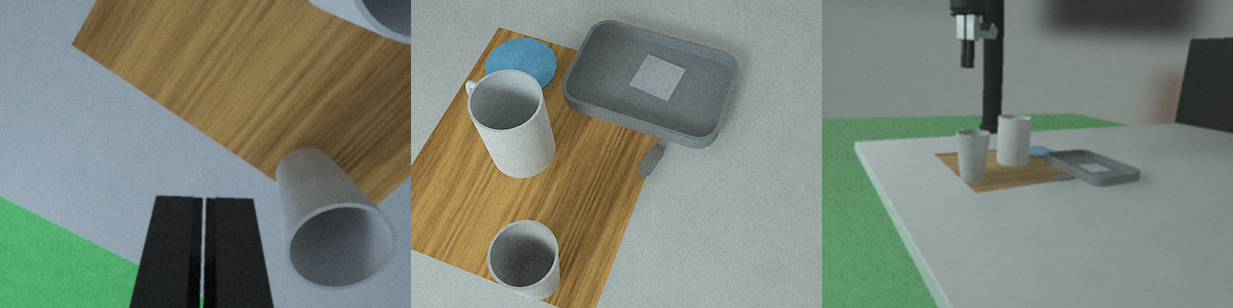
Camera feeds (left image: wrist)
Prompt: State the distance between the gripper fingertips and the cup at pixel (331, 234). Give it in centimetres. Roughly is fine.
Response: 24

